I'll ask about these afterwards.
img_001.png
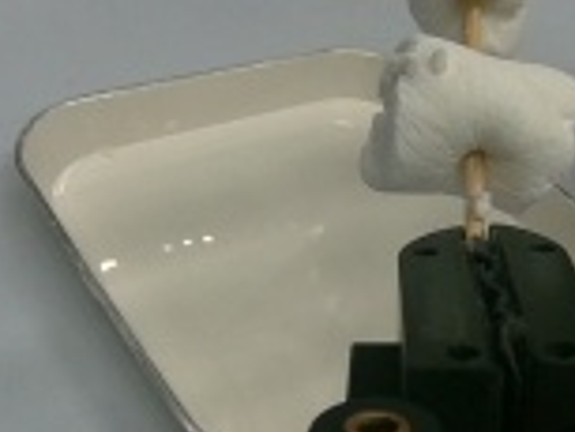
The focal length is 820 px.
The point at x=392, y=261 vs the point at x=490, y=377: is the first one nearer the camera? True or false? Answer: false
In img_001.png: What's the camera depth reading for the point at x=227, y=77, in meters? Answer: 0.291
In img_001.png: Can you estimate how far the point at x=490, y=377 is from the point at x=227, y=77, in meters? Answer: 0.229
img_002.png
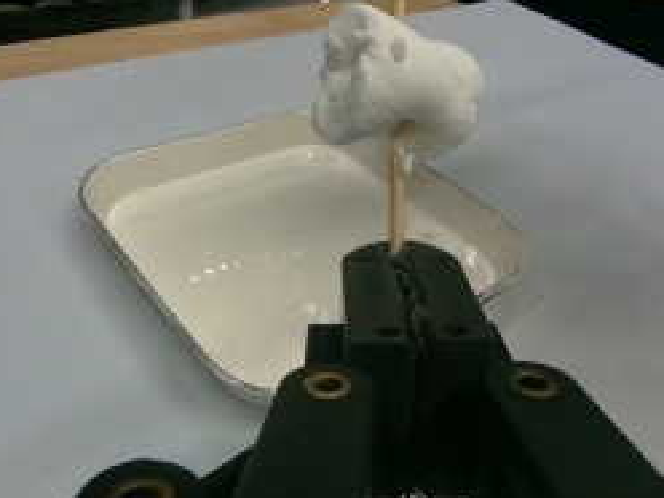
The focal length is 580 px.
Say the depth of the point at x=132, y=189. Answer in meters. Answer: 0.266
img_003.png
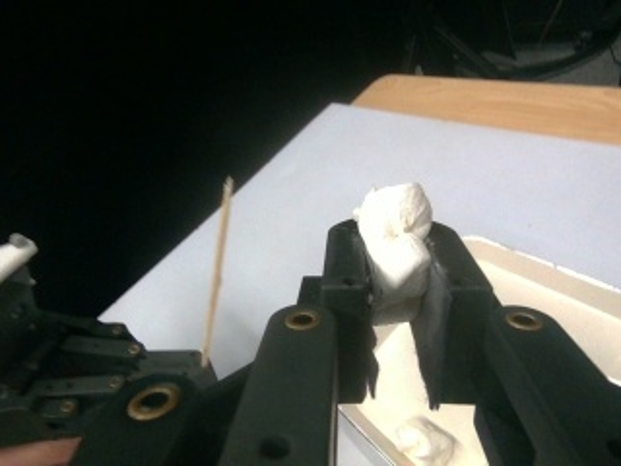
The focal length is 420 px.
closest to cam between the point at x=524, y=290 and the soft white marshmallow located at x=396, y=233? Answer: soft white marshmallow located at x=396, y=233
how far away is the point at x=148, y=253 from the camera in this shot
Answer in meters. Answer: 1.049
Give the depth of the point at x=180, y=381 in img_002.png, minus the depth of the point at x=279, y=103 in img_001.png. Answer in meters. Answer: -0.109
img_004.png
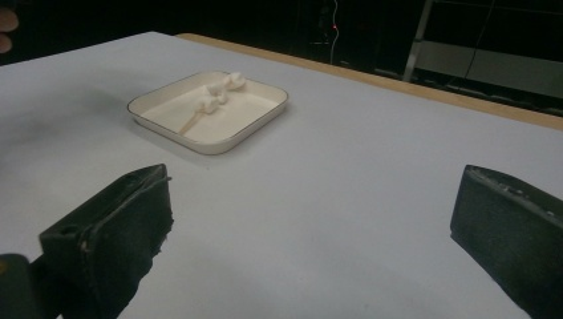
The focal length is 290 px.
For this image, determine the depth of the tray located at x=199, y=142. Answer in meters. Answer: 0.273
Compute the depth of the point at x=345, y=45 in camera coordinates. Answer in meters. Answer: 1.822
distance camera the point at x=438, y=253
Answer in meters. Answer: 0.201
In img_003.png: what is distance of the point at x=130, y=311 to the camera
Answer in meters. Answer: 0.486
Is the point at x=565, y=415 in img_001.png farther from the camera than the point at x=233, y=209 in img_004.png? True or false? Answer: false
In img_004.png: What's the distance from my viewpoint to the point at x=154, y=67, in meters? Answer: 0.477
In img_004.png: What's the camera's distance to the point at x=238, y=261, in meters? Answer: 0.193
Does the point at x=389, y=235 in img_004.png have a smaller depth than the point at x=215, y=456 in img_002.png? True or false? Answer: false
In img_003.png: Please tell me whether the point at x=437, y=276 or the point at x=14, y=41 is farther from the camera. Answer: point at x=14, y=41
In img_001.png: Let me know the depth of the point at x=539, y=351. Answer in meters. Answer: 0.074
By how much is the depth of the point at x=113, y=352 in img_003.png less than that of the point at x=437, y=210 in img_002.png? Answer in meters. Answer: 0.039
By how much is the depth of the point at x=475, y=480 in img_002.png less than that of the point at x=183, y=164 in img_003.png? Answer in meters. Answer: 0.946
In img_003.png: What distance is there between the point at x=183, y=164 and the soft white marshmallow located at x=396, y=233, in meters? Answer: 0.992
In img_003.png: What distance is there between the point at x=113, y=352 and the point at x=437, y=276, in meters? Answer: 0.217
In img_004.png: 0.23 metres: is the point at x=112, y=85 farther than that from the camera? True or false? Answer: true
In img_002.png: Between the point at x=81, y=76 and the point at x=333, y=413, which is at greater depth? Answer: point at x=81, y=76
